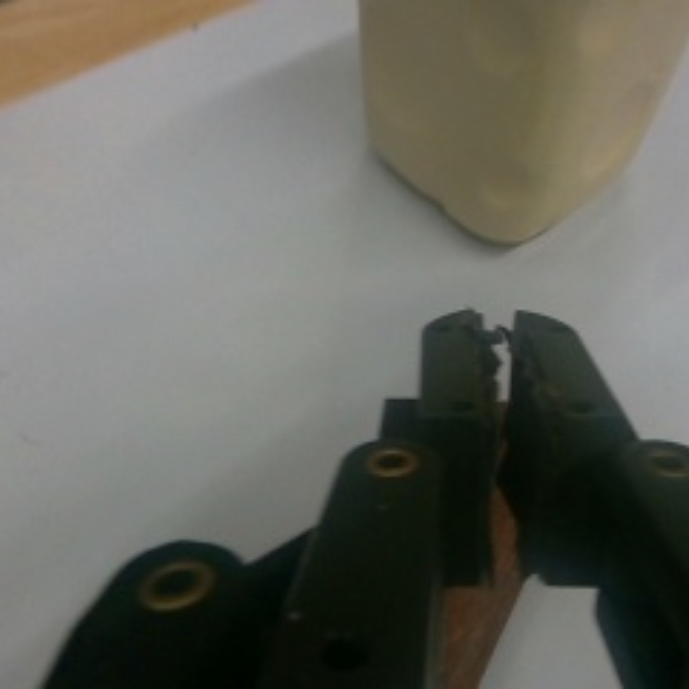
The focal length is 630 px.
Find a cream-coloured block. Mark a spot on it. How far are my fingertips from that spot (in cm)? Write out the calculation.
Where the fingertips would meet: pixel (489, 386), depth ≈ 11.4 cm
Cream-coloured block: pixel (515, 84), depth ≈ 15.6 cm
Ahead = object depth − fingertip depth = 15.6 − 11.4 = 4.2 cm
Right of the fingertips ≈ 1.0 cm
Down from the fingertips ≈ -7.3 cm
Total distance = √(ahead² + right² + down²) = √(4.2² + 1.0² + (-7.3)²) = 8.5 cm
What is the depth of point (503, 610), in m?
0.156
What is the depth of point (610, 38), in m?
0.148
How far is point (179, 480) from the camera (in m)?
0.173
